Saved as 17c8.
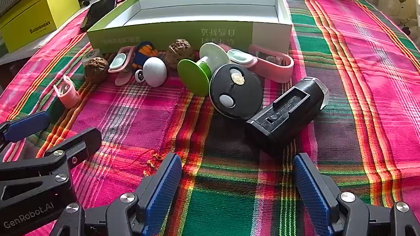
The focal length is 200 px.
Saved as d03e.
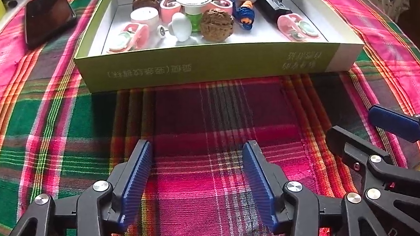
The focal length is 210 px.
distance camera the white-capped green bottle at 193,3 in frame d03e The distance from the camera to the white-capped green bottle at 193,3 in frame d03e is 6.9 inches.
